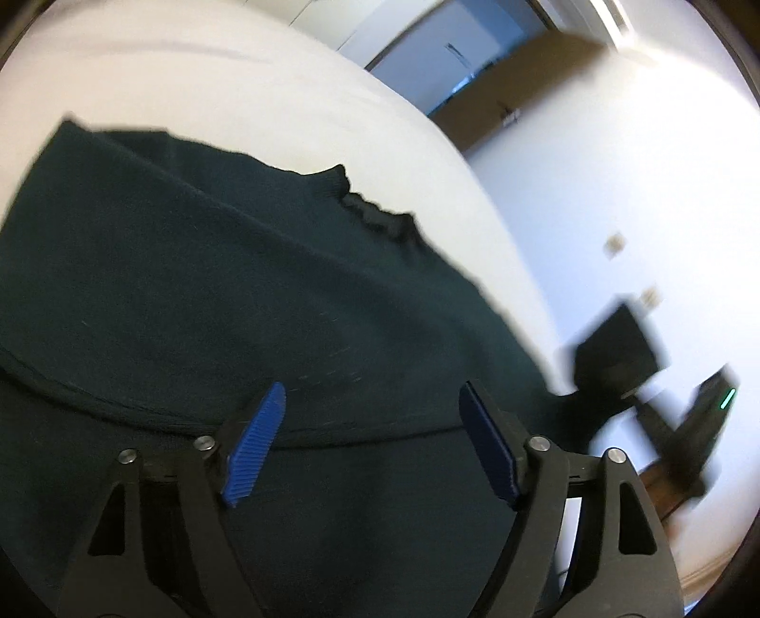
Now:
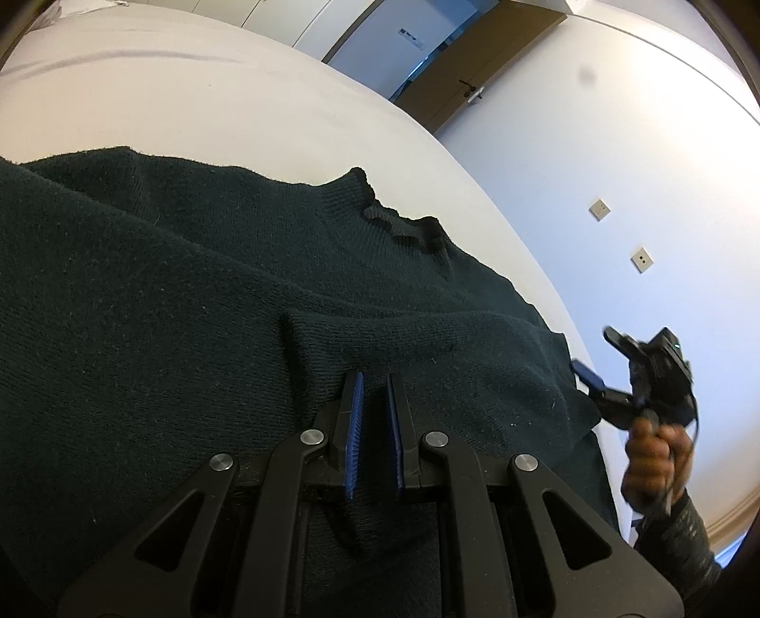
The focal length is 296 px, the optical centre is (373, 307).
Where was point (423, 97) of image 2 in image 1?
[461, 113]
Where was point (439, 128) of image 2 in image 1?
[472, 146]
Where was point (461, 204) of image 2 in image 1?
[456, 214]
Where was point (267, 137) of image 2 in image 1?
[280, 137]
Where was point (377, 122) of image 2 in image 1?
[395, 132]
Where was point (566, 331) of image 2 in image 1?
[543, 347]
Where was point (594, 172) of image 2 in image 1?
[614, 208]
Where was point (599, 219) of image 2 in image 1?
[611, 257]
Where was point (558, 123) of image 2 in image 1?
[586, 156]
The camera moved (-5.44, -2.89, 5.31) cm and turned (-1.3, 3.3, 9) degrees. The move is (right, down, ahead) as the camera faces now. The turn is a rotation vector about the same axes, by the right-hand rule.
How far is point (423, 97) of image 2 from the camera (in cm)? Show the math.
Match in image 1: (461, 113)
Lens distortion: too large to triangulate
Estimated depth ≈ 200.2 cm
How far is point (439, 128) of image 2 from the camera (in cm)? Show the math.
Match in image 1: (472, 146)
Lens distortion: too large to triangulate
Estimated depth ≈ 187.9 cm
